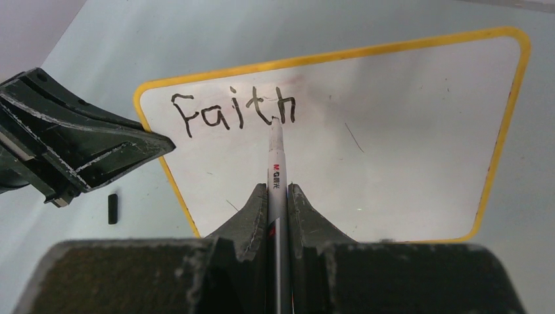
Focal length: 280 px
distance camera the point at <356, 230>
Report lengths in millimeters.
292 millimeters
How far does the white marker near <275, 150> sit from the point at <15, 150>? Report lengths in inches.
7.7 inches
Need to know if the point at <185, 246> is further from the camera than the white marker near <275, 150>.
No
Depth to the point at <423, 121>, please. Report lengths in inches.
8.8 inches
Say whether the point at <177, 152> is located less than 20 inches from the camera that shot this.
Yes
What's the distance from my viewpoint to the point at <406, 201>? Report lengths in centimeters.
26.7 centimeters
